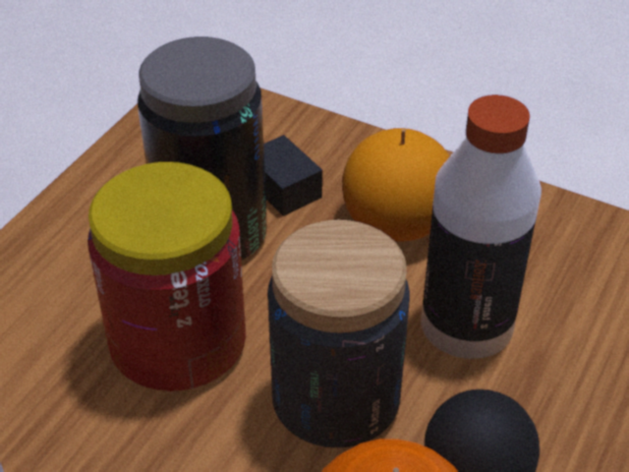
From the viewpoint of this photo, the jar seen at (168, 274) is 52.9 centimeters away.
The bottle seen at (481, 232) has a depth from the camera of 54.0 centimeters.
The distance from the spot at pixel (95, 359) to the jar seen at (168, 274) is 10.7 centimeters.
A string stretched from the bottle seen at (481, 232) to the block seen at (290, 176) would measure 17.8 centimeters.
